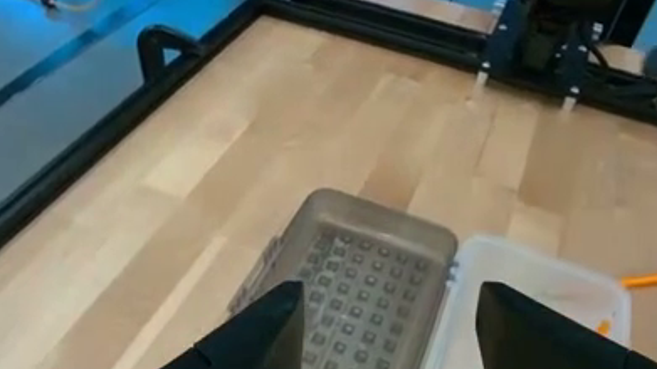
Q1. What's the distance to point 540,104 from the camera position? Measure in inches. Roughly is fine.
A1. Approximately 26 inches

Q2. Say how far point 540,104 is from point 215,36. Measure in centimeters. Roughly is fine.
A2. Approximately 41 centimeters

